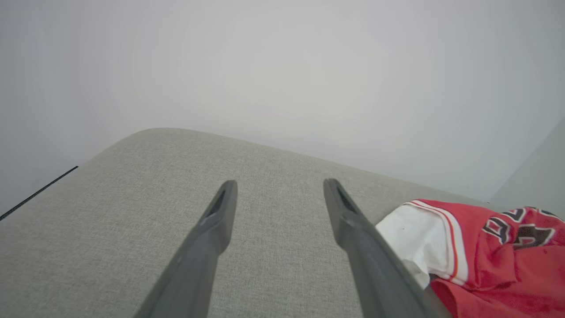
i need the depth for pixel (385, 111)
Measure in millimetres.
~550 mm

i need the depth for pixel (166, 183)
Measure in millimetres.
~299 mm

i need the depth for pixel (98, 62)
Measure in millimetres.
~513 mm

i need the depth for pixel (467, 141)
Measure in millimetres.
~584 mm

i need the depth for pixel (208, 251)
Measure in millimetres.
~70 mm

